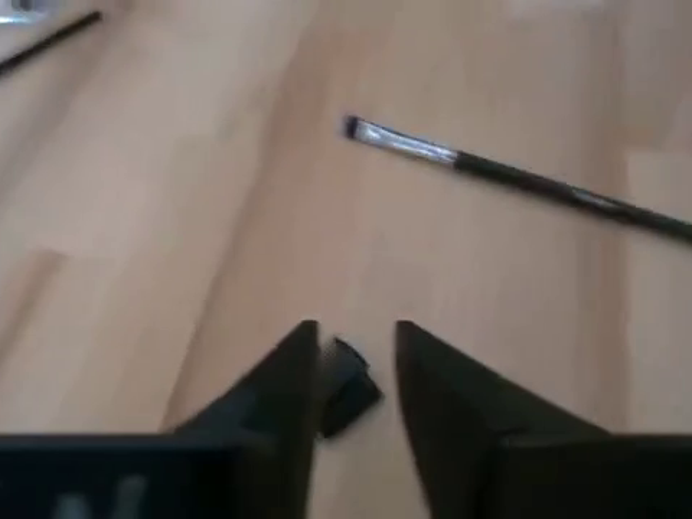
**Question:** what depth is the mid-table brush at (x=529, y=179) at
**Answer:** about 18 centimeters

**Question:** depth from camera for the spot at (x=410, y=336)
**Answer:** about 10 centimeters

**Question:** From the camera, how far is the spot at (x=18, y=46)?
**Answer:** about 27 centimeters

